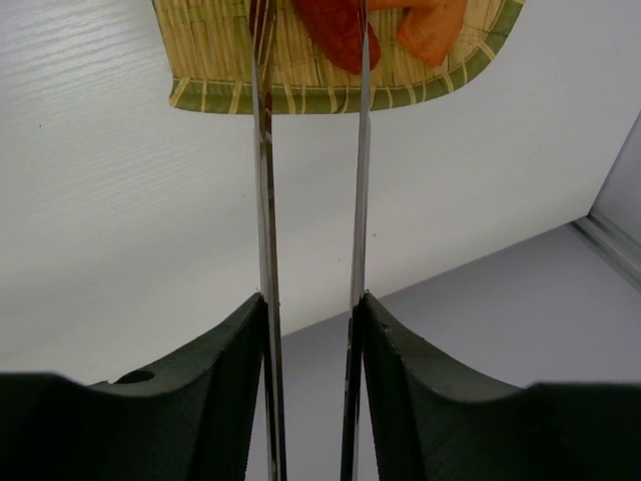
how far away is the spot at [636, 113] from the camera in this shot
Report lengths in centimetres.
39.1 cm
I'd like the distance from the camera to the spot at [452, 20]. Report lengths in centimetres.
22.6 cm
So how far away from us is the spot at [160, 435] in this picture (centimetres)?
5.1 cm
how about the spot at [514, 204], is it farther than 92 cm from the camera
No
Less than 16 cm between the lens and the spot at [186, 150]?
No
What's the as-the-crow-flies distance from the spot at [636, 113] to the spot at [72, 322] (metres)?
0.569 m
